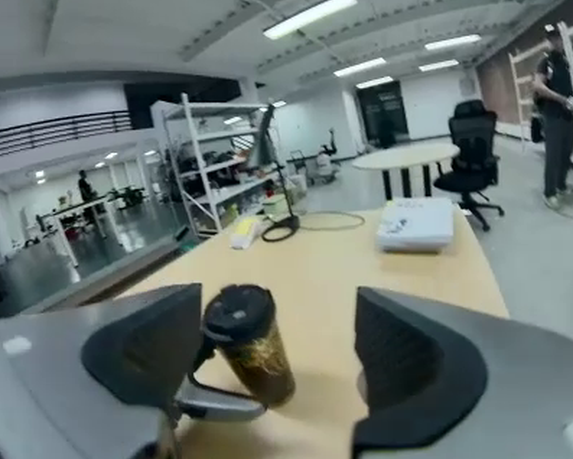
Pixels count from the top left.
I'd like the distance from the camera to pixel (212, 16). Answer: Looks like 66.5 in.
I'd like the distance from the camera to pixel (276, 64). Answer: Looks like 133.0 in.
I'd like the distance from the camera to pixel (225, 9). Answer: Looks like 63.9 in.
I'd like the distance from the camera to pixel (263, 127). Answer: Looks like 27.9 in.
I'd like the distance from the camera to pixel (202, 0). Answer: Looks like 54.1 in.
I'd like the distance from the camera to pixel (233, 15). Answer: Looks like 68.8 in.
